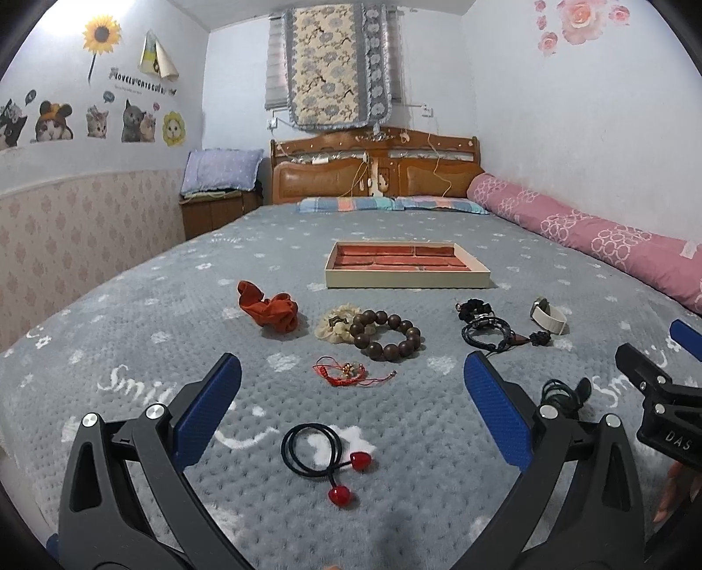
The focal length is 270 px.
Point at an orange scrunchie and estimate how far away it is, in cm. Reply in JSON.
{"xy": [279, 311], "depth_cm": 35.1}
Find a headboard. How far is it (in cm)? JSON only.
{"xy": [393, 161], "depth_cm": 204.9}
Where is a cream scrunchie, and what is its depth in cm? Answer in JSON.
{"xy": [337, 333], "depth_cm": 34.5}
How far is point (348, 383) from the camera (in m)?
0.27
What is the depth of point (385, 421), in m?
0.22
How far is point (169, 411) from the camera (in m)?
0.06
